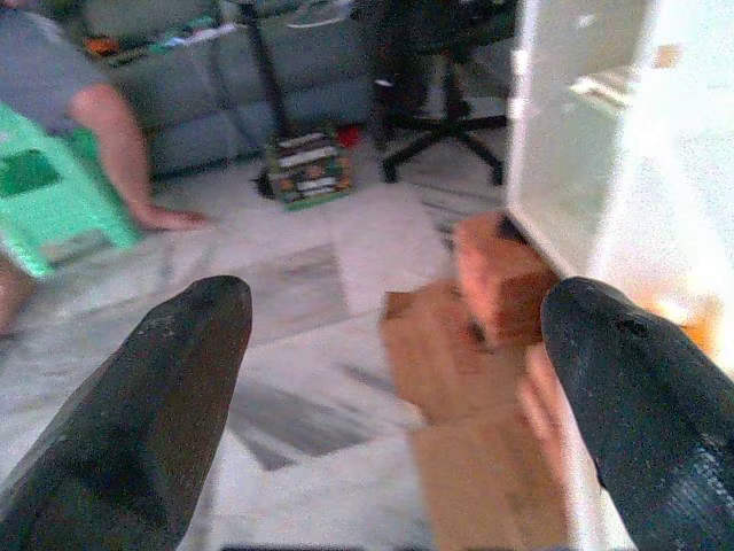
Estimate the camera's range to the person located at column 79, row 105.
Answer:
114.7 centimeters
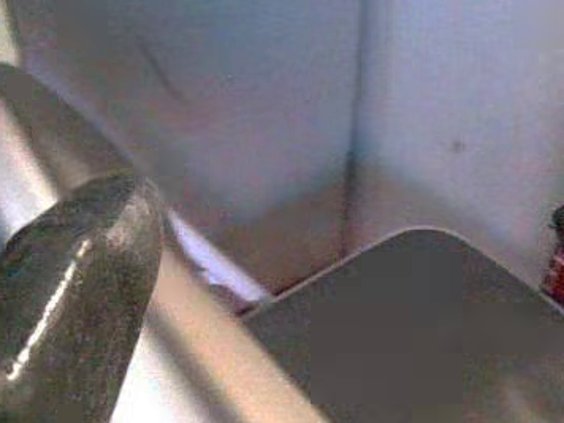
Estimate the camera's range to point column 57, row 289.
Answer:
7.0 centimeters
